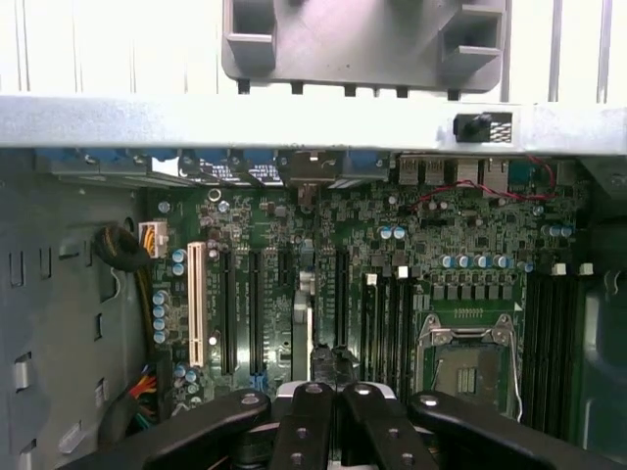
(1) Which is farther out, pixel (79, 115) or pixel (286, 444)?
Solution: pixel (79, 115)
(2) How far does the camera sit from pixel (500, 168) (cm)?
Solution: 25 centimetres
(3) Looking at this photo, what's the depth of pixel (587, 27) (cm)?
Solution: 30 centimetres
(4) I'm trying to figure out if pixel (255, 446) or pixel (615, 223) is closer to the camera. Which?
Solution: pixel (255, 446)
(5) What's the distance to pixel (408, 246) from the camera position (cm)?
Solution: 28 centimetres
